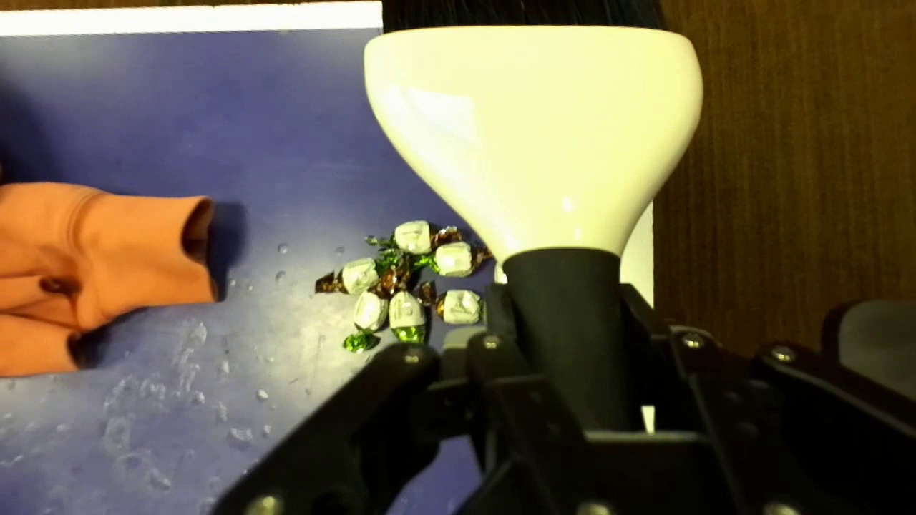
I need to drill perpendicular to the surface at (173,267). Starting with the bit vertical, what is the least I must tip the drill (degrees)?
44°

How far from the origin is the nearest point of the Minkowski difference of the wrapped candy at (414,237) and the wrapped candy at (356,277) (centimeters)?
1.8 cm

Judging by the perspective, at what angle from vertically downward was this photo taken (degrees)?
8°

